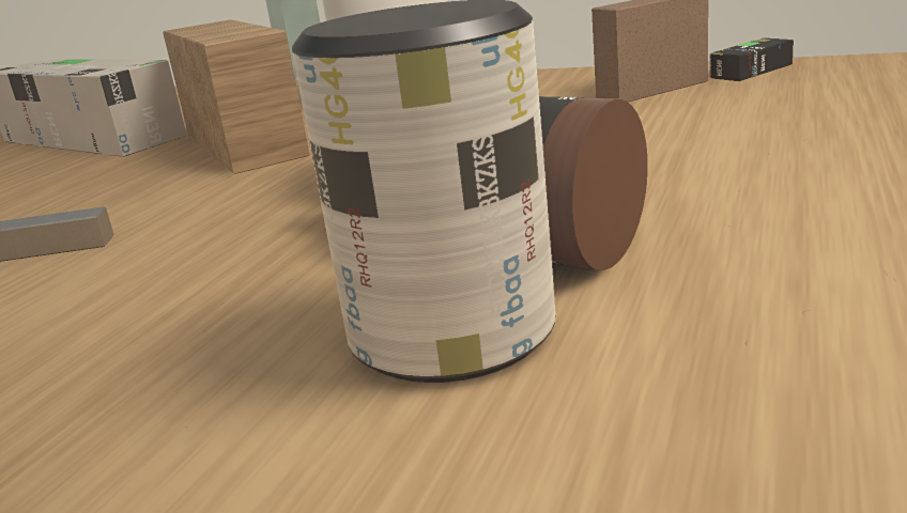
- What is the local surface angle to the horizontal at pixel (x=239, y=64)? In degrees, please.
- roughly 90°
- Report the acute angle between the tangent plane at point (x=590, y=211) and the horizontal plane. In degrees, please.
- roughly 90°
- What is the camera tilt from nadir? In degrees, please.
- roughly 67°
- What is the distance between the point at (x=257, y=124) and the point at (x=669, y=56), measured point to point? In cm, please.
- roughly 29 centimeters
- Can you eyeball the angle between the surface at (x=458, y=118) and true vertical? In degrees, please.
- roughly 0°
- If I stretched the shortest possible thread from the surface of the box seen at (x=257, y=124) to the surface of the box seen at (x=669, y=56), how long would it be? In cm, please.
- roughly 21 centimeters
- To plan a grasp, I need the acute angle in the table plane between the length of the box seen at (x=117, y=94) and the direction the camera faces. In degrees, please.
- roughly 51°
